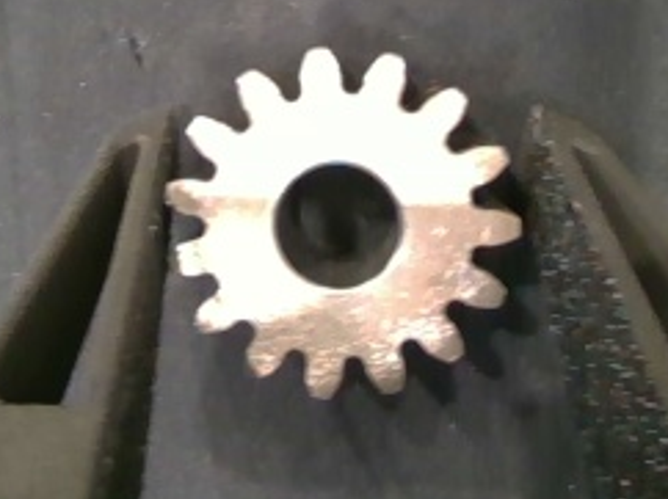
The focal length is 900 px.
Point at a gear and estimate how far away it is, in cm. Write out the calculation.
Pixel: (338, 147)
Edge pixels: (309, 52), (379, 390)
Size in pixels = sqrt((379 - 309)^2 + (390 - 52)^2) = 345 px
True size ≈ 4.4 cm
Distance = focal length * true size / size in pixels = 900 * 4.4 / 345 = 11.5 cm
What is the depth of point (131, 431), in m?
0.081
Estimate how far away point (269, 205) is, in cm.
11.2
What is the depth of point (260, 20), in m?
0.128
